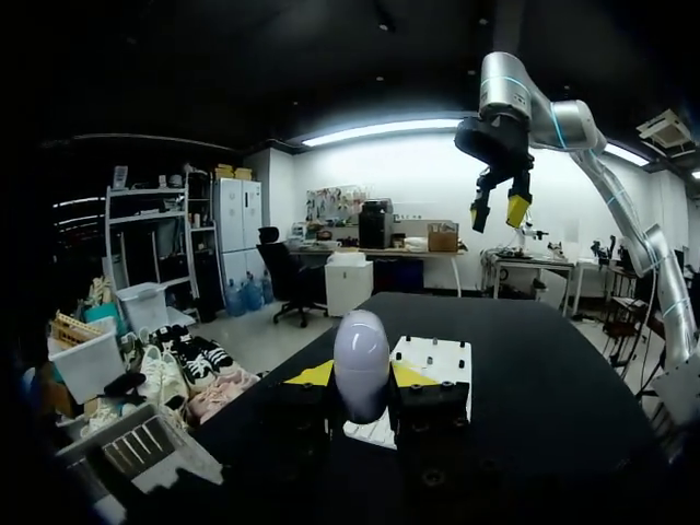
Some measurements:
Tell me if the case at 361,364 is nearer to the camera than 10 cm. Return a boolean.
True
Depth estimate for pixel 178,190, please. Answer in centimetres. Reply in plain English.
The estimated depth of pixel 178,190 from the camera is 207.4 cm.
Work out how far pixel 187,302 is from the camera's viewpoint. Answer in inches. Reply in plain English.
Pixel 187,302 lies at roughly 93.3 in from the camera.
